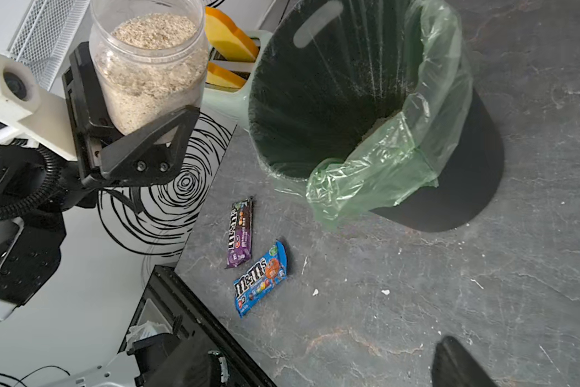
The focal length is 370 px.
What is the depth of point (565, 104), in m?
0.42
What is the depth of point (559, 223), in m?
0.39
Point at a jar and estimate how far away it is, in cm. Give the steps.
Location: (149, 80)
Edge pixels: (91, 53), (207, 41)
Span in pixels = √((207 - 91)² + (53 - 41)²) = 117 px
True span ≈ 7.6 cm
Distance from the camera = focal length · true span / span in pixels = 370 · 7.6 / 117 = 24.0 cm
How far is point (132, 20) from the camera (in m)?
0.24
